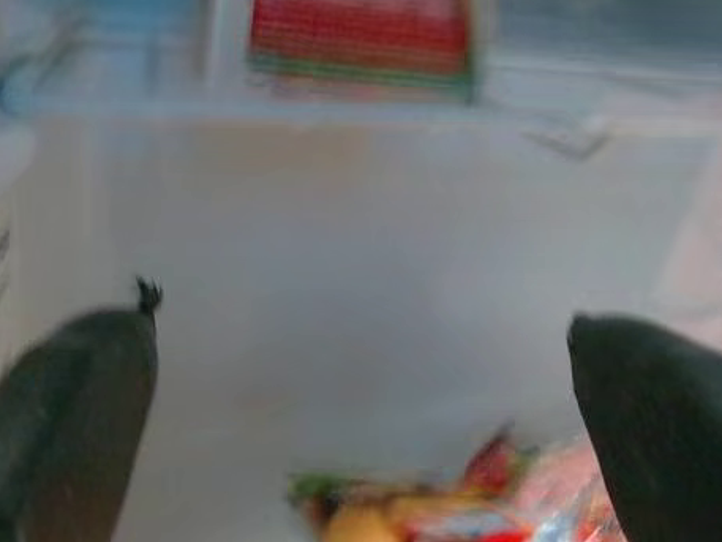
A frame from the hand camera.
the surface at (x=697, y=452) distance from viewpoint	7.1 centimeters
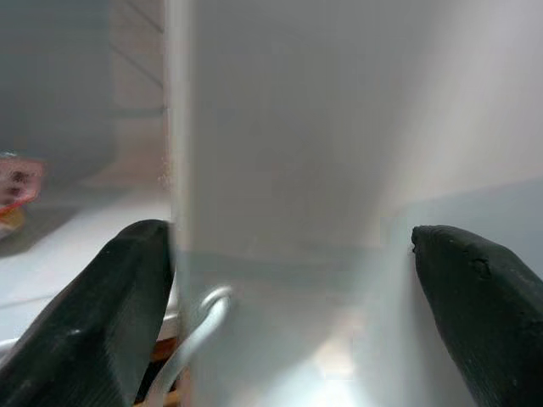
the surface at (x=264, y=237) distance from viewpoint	9.3 centimeters
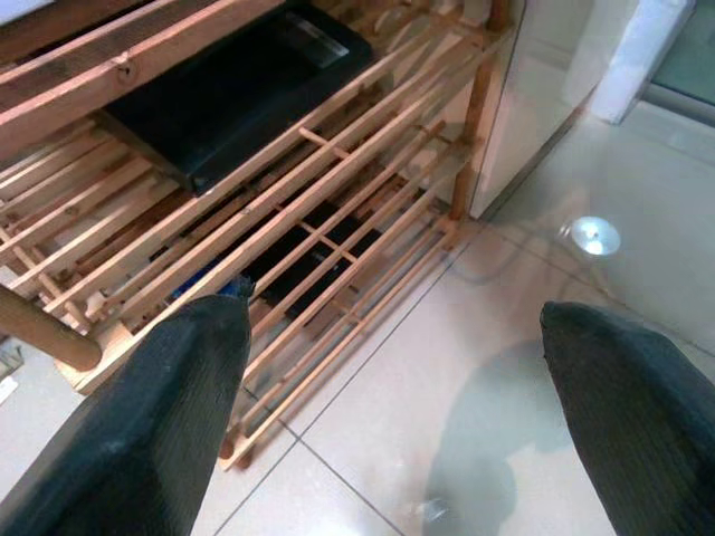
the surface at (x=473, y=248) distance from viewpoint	93.1 centimeters
